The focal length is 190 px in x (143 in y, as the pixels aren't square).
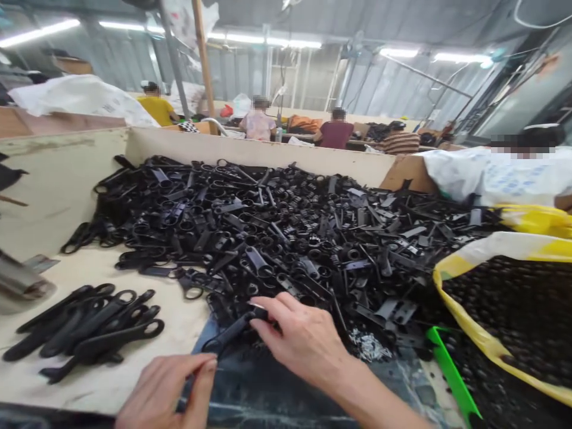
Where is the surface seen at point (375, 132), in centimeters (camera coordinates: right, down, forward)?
(131.2, -160.4, 274.6)

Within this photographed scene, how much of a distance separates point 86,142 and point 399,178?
81.5cm

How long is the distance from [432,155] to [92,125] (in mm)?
971

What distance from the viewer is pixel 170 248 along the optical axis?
1.407 feet

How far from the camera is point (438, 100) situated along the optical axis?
2402mm

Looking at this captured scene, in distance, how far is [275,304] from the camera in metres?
0.256

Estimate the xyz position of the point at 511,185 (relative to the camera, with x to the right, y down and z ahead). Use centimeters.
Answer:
(57.3, -9.8, 47.8)

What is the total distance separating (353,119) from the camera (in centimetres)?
282.4

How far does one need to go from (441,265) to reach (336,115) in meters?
2.401

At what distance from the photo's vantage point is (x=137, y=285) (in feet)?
1.231

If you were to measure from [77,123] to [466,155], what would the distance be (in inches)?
42.80

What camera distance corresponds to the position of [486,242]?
0.326m

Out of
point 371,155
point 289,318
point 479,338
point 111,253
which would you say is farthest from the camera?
point 371,155

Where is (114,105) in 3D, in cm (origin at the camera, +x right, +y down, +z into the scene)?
(-52.4, -44.3, 56.8)

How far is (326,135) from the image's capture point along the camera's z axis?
85.57 inches

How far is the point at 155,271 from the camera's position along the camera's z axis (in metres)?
0.402

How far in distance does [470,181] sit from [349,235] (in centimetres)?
39.1

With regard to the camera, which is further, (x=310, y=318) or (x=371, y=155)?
(x=371, y=155)

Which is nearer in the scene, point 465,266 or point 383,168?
point 465,266

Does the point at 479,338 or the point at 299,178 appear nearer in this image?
the point at 479,338

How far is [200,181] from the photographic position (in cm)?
50.7

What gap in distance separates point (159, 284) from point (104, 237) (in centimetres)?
22.9

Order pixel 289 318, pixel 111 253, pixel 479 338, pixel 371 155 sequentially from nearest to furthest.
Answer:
pixel 289 318, pixel 479 338, pixel 111 253, pixel 371 155
